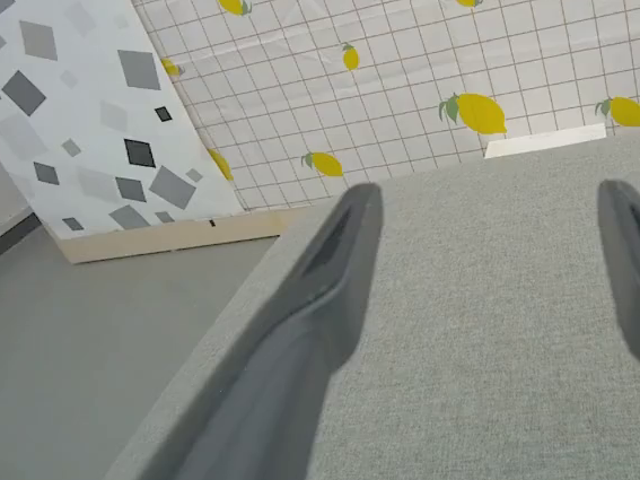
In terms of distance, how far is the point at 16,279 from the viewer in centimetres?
161.9

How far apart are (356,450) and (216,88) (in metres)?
0.909

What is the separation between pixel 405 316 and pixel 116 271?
1195mm

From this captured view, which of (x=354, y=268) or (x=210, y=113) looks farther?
(x=210, y=113)

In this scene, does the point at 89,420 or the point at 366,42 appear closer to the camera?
the point at 366,42

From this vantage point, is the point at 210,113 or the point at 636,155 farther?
the point at 210,113

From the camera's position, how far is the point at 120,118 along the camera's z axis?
1.197 meters

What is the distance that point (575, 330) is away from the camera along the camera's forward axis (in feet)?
0.878

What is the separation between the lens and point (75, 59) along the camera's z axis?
1.144 meters

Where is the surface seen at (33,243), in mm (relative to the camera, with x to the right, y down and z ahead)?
(-788, -2, 1797)

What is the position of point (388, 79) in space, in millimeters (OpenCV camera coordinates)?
(115, -280, 939)

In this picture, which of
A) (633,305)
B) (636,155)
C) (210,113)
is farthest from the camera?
(210,113)

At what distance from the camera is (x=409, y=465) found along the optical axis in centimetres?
26.2

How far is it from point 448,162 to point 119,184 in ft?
2.394

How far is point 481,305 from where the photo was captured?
1.033ft

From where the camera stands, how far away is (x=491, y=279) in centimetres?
32.8

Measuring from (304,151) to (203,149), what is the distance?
0.212m

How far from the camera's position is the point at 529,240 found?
339 mm

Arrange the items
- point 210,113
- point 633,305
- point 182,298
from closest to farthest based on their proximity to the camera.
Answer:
1. point 633,305
2. point 210,113
3. point 182,298

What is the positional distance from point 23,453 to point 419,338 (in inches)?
35.97

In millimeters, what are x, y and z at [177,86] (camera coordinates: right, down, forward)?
(-263, -293, 1105)

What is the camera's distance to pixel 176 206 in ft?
4.245

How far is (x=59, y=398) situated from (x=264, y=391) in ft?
3.779
